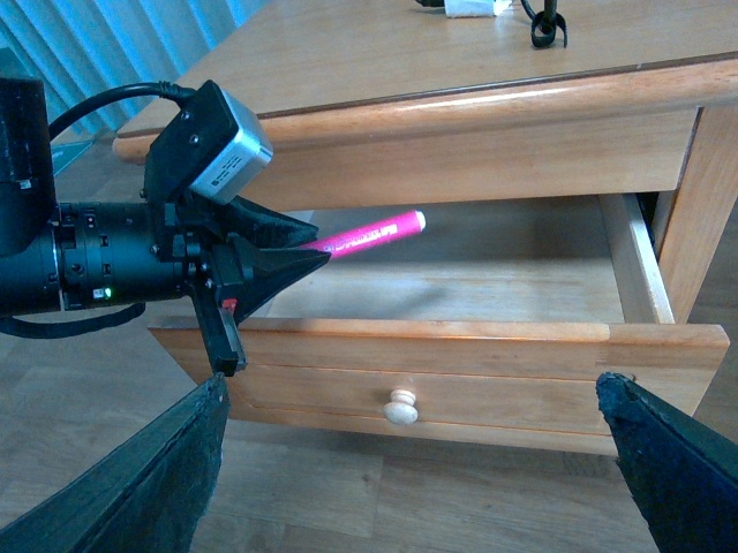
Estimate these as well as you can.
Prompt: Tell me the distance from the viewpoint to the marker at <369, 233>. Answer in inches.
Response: It's roughly 12.1 inches from the lens.

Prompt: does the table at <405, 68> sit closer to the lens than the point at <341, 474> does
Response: yes

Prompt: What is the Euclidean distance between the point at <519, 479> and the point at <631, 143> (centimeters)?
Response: roughly 46.0 centimeters

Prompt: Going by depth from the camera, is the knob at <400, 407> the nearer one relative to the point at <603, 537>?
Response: yes

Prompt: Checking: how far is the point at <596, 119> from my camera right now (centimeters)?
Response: About 28.2 centimeters.

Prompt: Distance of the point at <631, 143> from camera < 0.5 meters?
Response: yes

